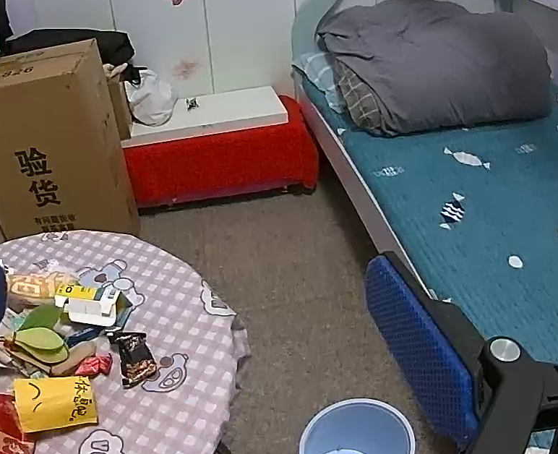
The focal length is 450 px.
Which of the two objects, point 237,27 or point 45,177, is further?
point 237,27

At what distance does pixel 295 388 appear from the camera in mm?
1261

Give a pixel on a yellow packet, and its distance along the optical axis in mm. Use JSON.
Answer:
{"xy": [54, 402], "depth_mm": 432}

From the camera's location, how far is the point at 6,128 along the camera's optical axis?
3.674ft

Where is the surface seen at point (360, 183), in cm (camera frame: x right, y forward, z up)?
(25.5, 137.7, 12.9)

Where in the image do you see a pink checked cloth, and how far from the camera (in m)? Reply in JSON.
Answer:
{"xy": [176, 418], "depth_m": 0.479}

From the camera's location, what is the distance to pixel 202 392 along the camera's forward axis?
0.508m

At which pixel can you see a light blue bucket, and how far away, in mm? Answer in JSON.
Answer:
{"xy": [355, 453], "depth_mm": 1062}

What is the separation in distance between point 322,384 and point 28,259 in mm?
907

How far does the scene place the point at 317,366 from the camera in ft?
4.319

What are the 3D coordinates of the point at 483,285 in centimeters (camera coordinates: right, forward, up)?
(48.0, 96.3, -15.5)

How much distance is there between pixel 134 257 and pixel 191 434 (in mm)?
326

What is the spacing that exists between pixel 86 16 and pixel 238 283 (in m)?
1.257

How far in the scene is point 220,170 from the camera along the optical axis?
1.783m

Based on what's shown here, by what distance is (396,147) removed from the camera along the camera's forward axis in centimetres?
144.1

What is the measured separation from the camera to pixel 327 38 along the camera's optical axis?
5.641 feet

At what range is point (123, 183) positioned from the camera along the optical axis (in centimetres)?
154.4

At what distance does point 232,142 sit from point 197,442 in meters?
1.391

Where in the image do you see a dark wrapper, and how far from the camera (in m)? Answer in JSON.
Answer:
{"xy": [136, 355], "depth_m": 0.530}

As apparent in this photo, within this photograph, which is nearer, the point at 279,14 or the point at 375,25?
the point at 375,25

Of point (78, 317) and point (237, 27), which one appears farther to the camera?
point (237, 27)
